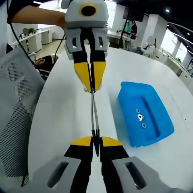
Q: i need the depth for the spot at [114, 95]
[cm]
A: 25.5 cm
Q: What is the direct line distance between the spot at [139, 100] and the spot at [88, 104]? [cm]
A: 16.4 cm
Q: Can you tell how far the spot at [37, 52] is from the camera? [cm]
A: 218.3 cm
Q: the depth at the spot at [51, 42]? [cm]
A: 300.0 cm
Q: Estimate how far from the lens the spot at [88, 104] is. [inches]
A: 8.6 in
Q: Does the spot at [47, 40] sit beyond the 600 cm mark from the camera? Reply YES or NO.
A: NO
